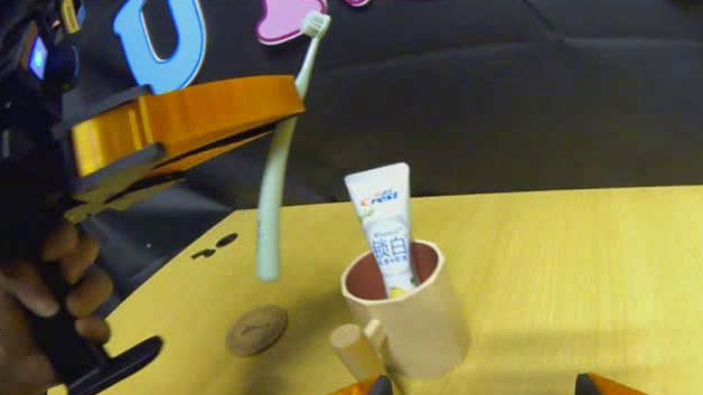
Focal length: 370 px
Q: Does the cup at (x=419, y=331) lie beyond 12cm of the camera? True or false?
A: True.
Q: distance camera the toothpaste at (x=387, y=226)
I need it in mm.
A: Around 251mm.
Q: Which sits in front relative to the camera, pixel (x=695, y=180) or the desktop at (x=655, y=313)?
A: The desktop at (x=655, y=313).
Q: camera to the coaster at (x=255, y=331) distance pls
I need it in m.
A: Around 0.399m.
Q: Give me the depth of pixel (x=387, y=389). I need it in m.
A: Around 0.133m.
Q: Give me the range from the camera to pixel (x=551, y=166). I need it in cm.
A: Around 43.1cm.
